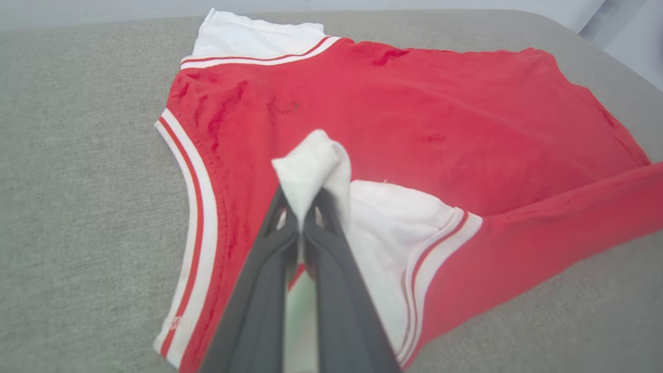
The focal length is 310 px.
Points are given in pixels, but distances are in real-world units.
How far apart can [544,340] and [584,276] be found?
7.0 cm

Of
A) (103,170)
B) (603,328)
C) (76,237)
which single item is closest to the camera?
(76,237)

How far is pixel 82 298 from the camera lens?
0.15m

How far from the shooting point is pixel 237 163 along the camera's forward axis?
0.693ft

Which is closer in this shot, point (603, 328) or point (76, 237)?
point (76, 237)

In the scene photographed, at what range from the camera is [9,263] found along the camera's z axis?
0.15m

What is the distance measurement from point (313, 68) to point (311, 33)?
61mm

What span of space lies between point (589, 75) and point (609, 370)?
388mm

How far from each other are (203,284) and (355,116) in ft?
0.58

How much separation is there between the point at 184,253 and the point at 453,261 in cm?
16.1

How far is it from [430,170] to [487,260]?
76mm

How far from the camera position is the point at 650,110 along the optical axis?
16.22 inches

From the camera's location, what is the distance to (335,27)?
0.37 meters

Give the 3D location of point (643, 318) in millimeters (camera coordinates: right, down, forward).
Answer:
(237, 101, 240)

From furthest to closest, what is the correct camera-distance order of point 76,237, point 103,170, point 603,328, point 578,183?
point 578,183 → point 603,328 → point 103,170 → point 76,237

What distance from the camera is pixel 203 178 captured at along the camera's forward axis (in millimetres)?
202

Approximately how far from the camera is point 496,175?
259 mm

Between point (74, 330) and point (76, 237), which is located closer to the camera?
point (74, 330)

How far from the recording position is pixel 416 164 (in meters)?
0.25

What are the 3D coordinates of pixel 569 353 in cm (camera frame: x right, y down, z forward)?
(15.5, 10.9, 20.8)

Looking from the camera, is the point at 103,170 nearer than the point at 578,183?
Yes

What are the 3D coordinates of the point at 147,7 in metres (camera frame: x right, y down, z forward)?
(-0.288, -0.281, 0.445)

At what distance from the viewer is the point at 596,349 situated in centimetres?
21.6
